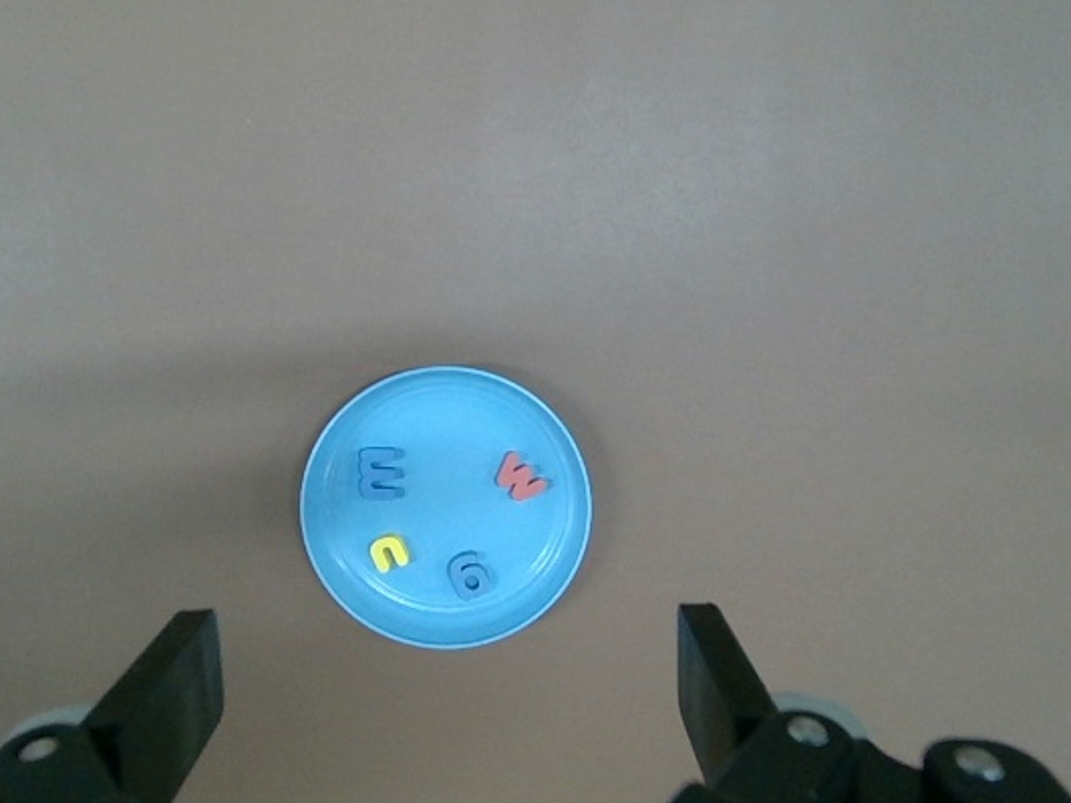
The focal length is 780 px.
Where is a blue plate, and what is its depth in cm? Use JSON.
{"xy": [445, 490], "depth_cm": 54.7}
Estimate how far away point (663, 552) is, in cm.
55.8
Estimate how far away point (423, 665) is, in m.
0.563
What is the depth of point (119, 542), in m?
0.551
